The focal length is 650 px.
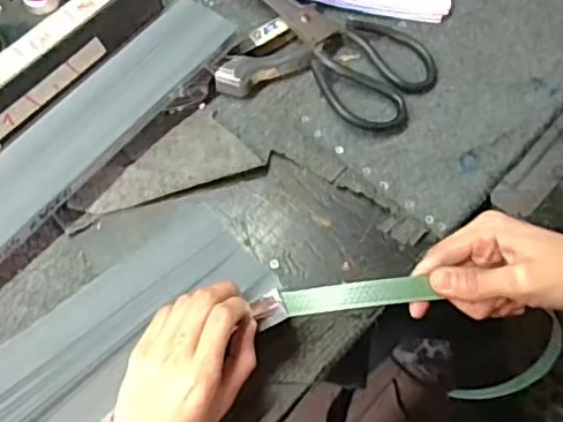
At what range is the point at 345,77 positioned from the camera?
0.558 metres

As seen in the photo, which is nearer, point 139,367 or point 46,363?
point 139,367

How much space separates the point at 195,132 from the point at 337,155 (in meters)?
0.118

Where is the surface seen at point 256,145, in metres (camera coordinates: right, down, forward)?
(-0.021, -0.055, 0.534)

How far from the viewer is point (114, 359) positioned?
1.469 ft

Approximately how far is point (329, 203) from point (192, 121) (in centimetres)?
13.4

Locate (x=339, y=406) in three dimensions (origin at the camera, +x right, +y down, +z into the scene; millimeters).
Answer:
(88, 302, 1079)

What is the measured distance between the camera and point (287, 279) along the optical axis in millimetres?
497

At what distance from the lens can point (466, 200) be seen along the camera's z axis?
51.6 centimetres

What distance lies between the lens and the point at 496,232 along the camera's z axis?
1.336 ft

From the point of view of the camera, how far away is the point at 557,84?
551 mm

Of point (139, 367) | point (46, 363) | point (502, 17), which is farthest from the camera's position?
point (502, 17)

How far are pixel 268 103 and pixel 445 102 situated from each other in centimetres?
15.0

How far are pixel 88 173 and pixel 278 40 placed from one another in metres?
0.203

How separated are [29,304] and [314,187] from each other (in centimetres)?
23.5

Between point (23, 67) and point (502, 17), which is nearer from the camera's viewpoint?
point (23, 67)

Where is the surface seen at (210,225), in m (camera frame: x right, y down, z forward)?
(-0.054, 0.009, 0.486)

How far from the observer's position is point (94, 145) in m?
0.503

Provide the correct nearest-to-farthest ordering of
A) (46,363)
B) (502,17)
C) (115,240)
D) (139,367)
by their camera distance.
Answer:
(139,367) → (46,363) → (115,240) → (502,17)

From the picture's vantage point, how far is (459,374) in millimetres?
1366

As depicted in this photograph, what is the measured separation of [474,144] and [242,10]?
240 millimetres

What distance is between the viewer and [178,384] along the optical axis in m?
0.392
